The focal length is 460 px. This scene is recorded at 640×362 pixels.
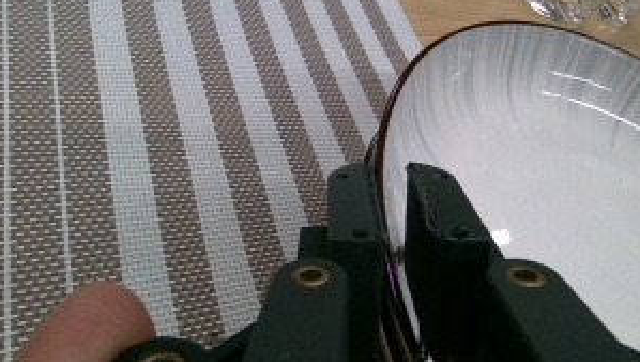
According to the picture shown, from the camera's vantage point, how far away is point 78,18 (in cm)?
16.5

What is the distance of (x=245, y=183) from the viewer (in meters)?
0.15

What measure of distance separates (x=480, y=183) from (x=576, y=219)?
0.04 metres

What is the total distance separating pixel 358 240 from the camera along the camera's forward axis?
76mm

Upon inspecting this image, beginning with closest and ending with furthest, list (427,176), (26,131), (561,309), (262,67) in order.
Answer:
(561,309) < (427,176) < (26,131) < (262,67)

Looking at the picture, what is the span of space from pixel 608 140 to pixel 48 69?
0.20m

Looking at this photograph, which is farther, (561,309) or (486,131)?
(486,131)

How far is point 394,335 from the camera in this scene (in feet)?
0.26

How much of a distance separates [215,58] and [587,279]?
155 mm

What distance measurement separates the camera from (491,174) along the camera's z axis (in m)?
0.16

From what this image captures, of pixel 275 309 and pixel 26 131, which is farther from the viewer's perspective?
pixel 26 131

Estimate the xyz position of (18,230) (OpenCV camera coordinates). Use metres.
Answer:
(-0.076, 0.012, 0.120)

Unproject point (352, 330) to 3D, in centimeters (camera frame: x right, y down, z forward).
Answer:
(0.5, 2.5, 7.7)

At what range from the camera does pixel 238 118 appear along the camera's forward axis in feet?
0.54

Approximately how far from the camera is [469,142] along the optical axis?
0.529 feet

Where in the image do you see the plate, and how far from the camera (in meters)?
(576, 168), 0.178 meters

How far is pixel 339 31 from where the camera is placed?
21.5 cm

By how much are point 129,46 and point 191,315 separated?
99 millimetres
